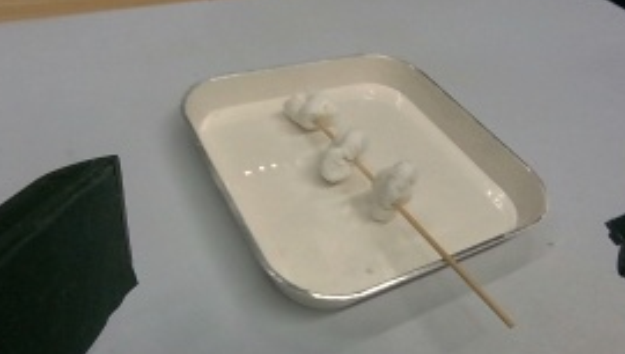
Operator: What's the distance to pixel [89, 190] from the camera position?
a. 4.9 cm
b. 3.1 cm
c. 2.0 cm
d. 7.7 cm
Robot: d
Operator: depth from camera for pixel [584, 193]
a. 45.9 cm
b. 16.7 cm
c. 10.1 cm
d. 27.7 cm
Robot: d
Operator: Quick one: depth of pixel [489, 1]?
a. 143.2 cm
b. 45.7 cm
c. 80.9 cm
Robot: b
